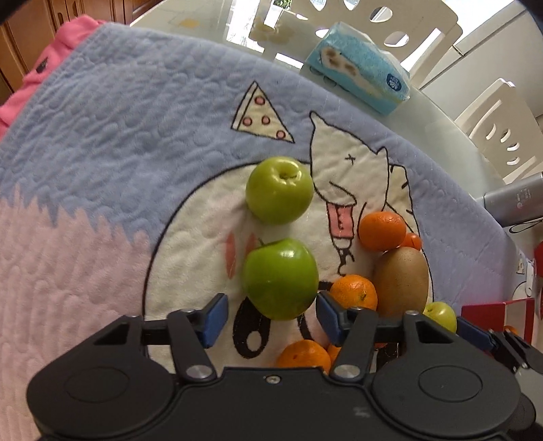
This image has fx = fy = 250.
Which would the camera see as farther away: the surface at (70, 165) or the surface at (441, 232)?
the surface at (441, 232)
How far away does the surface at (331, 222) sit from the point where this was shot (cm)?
20.4 centimeters
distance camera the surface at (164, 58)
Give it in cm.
17.3 centimeters
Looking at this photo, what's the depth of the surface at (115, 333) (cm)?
7.6 centimeters
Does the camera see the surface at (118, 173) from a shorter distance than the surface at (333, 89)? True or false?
true
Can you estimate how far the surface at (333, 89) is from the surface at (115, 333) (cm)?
32.5 centimeters
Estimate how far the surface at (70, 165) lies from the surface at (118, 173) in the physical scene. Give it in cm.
4.5 centimeters
